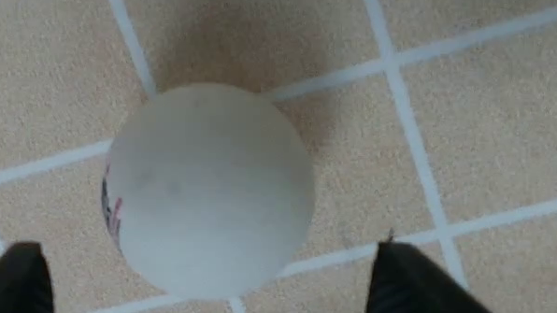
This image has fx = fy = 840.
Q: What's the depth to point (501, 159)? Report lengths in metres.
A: about 0.175 metres
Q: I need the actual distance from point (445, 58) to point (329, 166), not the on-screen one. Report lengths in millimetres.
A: about 32 millimetres
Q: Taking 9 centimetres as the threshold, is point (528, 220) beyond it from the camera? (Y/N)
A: Y
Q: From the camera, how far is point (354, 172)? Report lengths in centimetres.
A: about 17.7 centimetres
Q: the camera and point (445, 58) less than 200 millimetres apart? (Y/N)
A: Y
